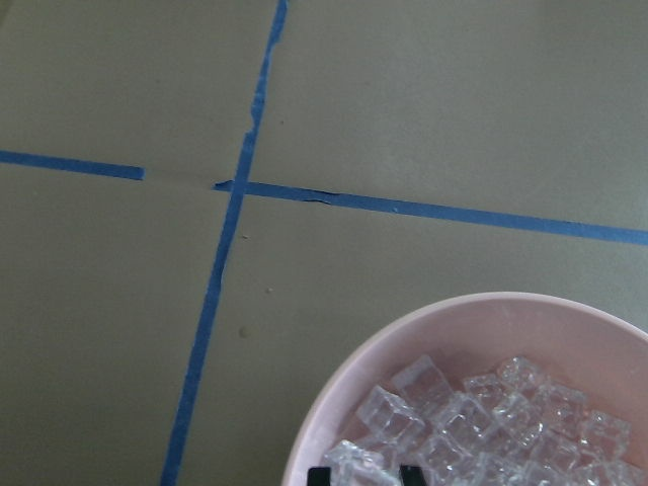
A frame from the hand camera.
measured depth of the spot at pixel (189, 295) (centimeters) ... 31.7
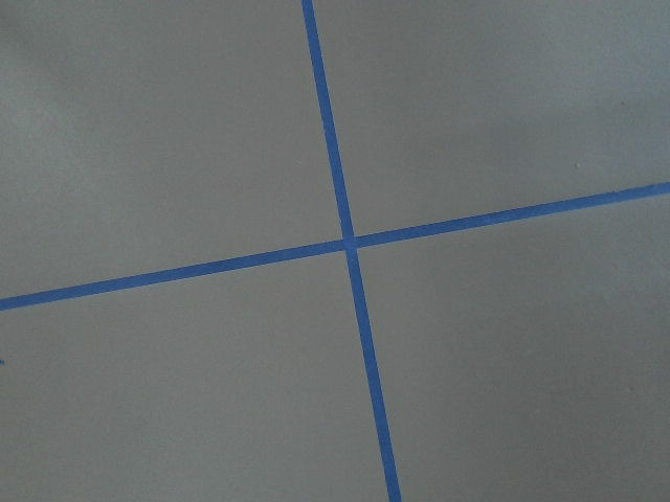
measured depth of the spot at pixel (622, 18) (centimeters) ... 43.6
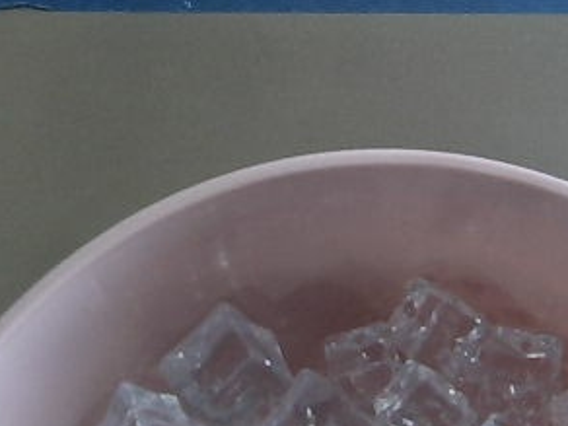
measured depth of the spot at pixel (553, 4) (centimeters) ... 29.0
